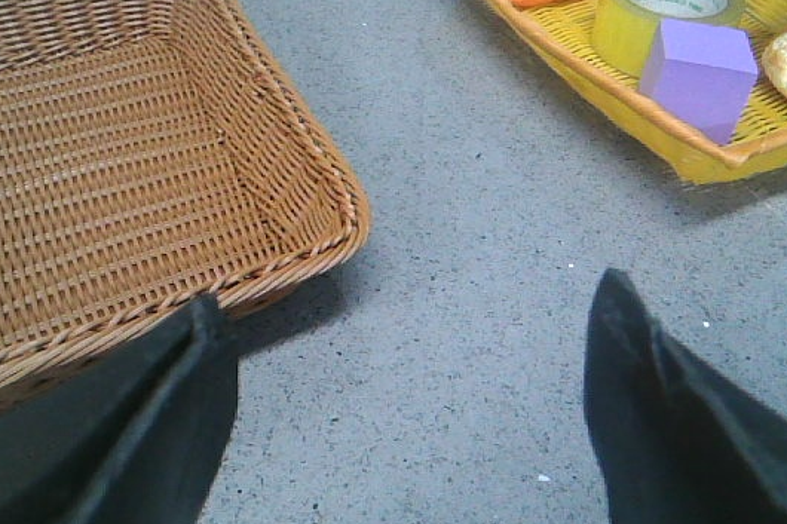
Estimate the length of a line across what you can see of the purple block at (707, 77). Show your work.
True span ≈ 6.9 cm
Edge pixels: (650, 54), (749, 94)
Span in pixels = sqrt((749 - 650)^2 + (94 - 54)^2) = 107 px
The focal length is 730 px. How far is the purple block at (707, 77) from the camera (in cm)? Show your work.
Depth = focal length * true span / span in pixels = 730 * 6.9 / 107 = 47.1 cm
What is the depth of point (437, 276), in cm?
42.3
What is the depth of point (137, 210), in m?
0.425
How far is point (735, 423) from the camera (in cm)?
7.8
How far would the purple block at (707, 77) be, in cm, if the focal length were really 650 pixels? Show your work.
Depth = focal length * true span / span in pixels = 650 * 6.9 / 107 = 41.9 cm
